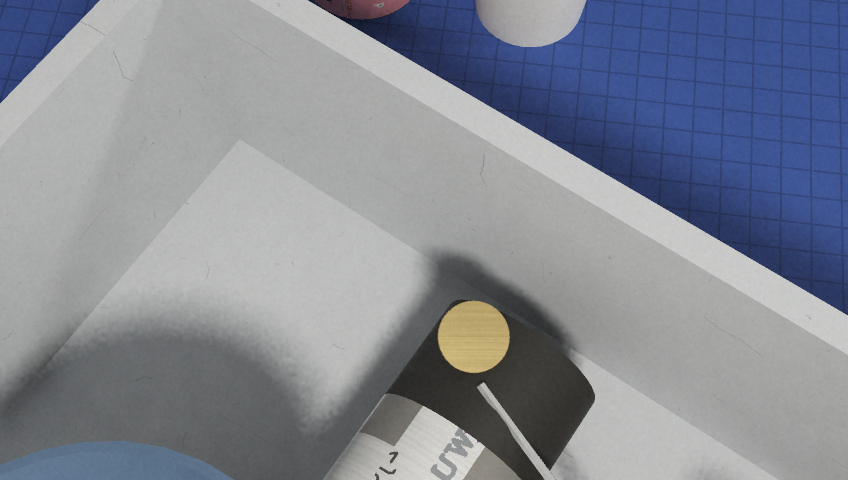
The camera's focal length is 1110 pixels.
Please report the distance between the lens and the surface at (604, 349). Give it in centimetres. Reply in plain English. -> The depth is 39.8 centimeters.
Please report the distance between the lens and the coin located at (473, 336). Give it in centimetres. Reply in plain English. -> The depth is 35.2 centimeters.
Please report the distance between the lens and the surface at (664, 394). Give it in centimetres. Reply in plain English. -> The depth is 39.8 centimeters.
Please report the distance between the lens and the surface at (433, 298). Give it in centimetres. Reply in plain English. -> The depth is 42.7 centimeters.
Please report the distance between the lens and the surface at (98, 13). Give it in centimetres. Reply in plain English. -> The depth is 34.1 centimeters.
Please report the distance between the lens and the surface at (79, 5). Give it in centimetres. Reply in plain English. -> The depth is 48.7 centimeters.
